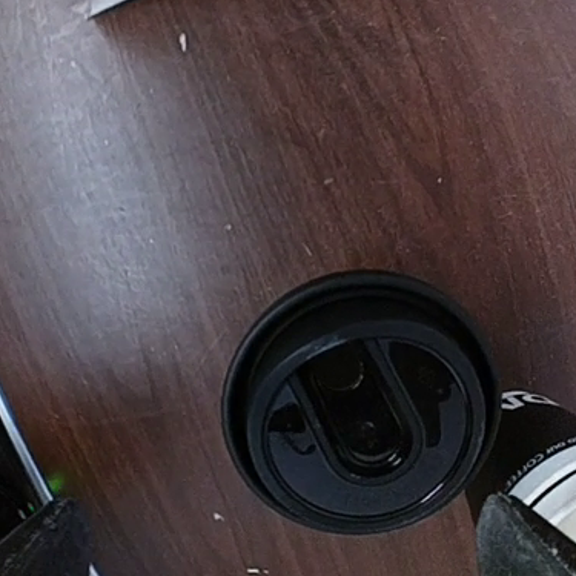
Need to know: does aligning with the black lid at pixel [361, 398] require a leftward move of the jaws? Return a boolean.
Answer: False
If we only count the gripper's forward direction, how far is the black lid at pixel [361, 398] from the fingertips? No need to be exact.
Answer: 0.05m
